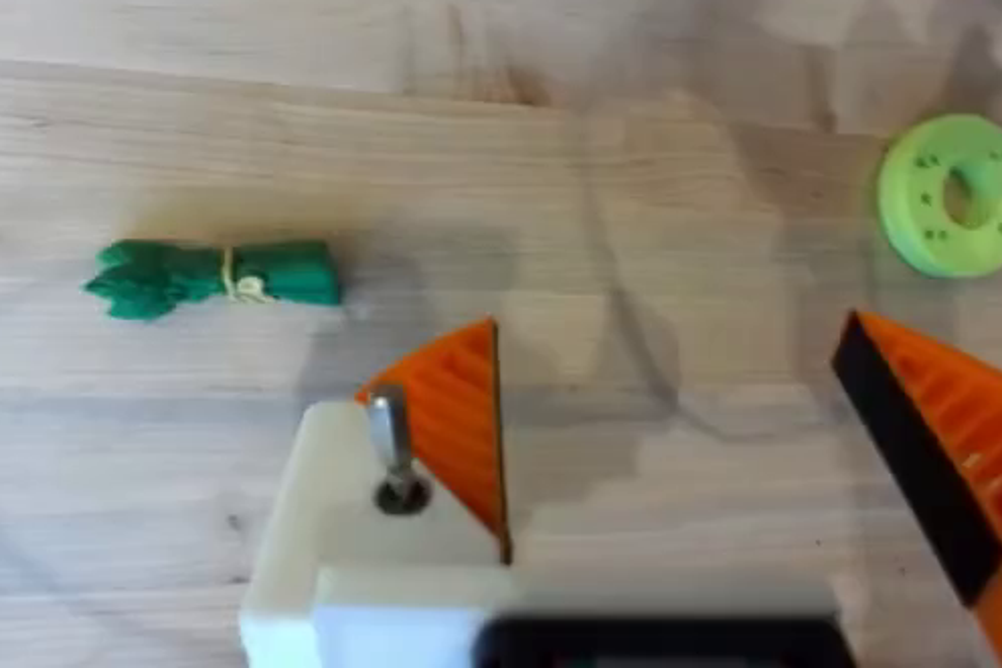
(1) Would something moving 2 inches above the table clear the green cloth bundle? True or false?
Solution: True.
